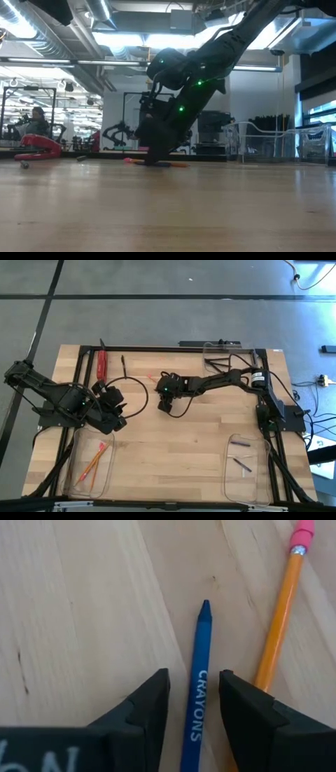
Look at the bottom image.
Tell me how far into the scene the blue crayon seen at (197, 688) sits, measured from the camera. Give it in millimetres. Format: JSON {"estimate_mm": 106}
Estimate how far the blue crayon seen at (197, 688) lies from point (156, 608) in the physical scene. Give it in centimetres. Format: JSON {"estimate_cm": 4.5}
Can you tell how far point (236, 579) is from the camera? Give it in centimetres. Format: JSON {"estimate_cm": 12.5}
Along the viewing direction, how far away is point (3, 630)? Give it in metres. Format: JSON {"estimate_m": 0.108}
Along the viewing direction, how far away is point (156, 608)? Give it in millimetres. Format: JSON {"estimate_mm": 117}
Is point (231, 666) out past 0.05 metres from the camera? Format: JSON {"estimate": true}
